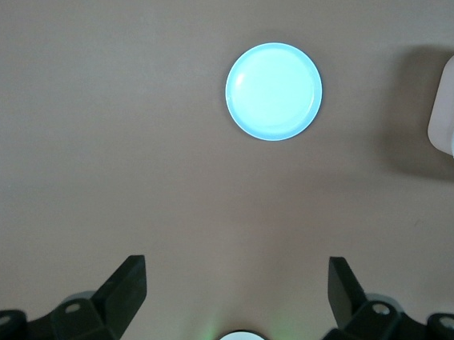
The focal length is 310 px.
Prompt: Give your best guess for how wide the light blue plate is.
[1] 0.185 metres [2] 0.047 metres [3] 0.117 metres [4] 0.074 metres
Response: [1]

